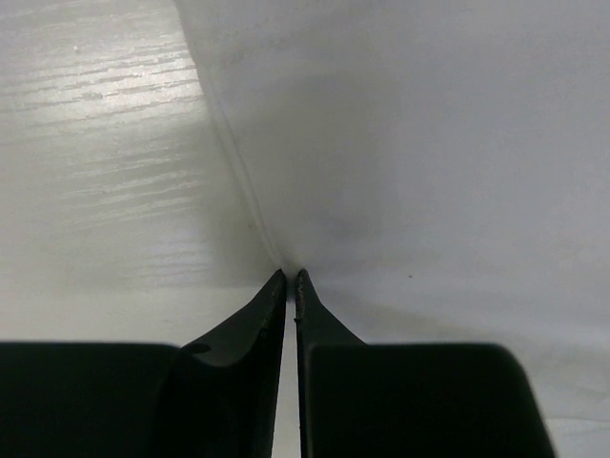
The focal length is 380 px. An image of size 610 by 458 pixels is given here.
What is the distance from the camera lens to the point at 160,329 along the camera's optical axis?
0.158 m

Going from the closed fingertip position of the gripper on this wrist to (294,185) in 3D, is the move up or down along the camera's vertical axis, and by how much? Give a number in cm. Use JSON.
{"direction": "up", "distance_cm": 3.3}

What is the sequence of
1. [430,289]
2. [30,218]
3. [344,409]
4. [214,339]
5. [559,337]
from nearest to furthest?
1. [344,409]
2. [214,339]
3. [30,218]
4. [430,289]
5. [559,337]

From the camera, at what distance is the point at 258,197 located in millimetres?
135

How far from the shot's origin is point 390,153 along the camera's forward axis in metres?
0.133

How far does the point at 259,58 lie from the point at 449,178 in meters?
0.080

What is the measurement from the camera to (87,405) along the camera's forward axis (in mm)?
31

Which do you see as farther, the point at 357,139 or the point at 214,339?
the point at 357,139

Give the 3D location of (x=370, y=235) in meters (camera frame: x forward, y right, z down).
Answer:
(0.148, 0.026, 0.001)

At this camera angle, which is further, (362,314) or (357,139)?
(362,314)

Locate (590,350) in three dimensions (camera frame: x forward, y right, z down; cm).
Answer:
(19.9, 15.3, 6.3)

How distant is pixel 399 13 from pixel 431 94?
0.089ft

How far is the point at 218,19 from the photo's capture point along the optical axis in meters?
0.107

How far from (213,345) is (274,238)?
0.072 m

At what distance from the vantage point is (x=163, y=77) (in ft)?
0.370

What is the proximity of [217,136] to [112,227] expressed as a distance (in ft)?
0.168

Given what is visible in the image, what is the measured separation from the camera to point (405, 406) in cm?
3.1

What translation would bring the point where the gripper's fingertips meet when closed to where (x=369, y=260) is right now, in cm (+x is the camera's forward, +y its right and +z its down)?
(0.4, 3.2, -0.5)

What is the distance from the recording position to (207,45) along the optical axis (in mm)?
110

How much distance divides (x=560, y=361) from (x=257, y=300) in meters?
0.185

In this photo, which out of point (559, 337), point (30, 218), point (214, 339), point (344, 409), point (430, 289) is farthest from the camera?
point (559, 337)

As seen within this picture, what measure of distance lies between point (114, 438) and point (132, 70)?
110 millimetres

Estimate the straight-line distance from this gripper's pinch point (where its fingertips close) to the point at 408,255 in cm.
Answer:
5.0

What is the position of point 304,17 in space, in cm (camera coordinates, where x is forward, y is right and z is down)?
(11.0, 0.0, -6.3)

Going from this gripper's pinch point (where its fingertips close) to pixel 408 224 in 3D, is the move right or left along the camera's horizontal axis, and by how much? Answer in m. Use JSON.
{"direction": "right", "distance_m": 0.047}

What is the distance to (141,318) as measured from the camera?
154mm
